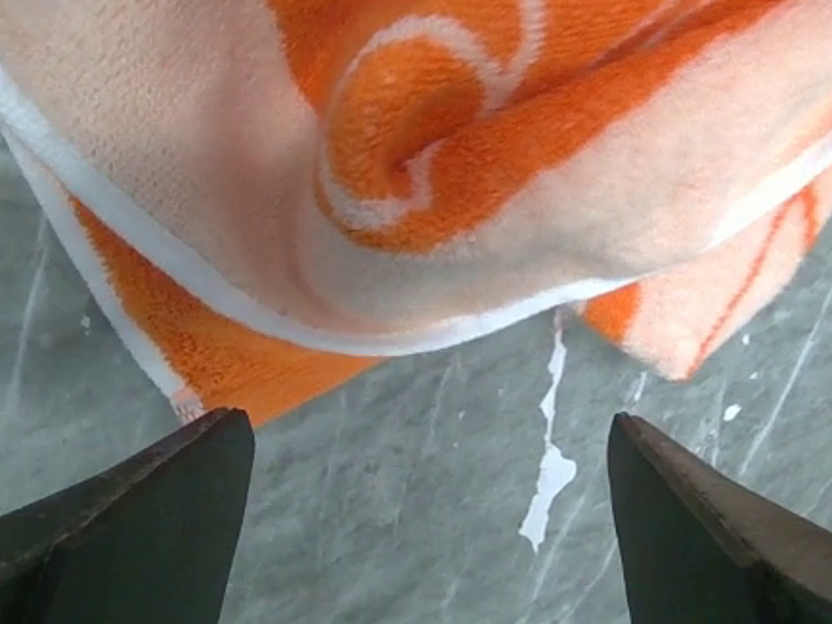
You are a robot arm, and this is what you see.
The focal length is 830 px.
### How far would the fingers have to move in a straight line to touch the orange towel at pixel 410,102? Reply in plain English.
Right now, the orange towel at pixel 410,102 is 57 mm from the gripper tips.

